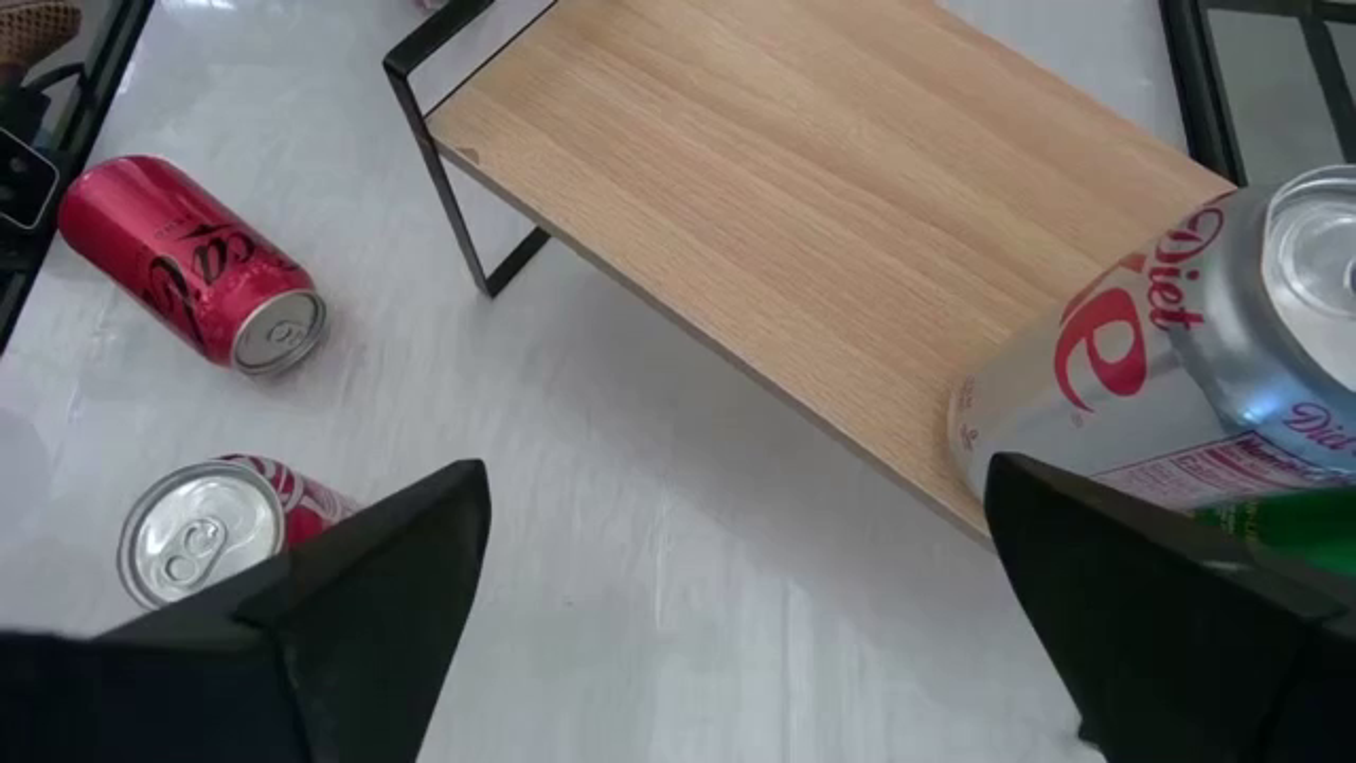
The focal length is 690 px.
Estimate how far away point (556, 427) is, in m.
0.384
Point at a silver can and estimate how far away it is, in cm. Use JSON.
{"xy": [234, 507], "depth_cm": 24.0}
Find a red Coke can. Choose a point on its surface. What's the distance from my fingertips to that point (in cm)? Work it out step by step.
Where the fingertips would meet: pixel (745, 500), depth ≈ 10.9 cm
Red Coke can: pixel (149, 225), depth ≈ 33.0 cm
Forward = object depth - fingertip depth = 33.0 - 10.9 = 22.1 cm
Right of the fingertips ≈ -26.6 cm
Down from the fingertips ≈ -9.4 cm
Distance = √(forward² + right² + down²) = √(22.1² + (-26.6)² + (-9.4)²) = 35.8 cm
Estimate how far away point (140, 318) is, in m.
0.385
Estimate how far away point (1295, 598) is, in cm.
6.7
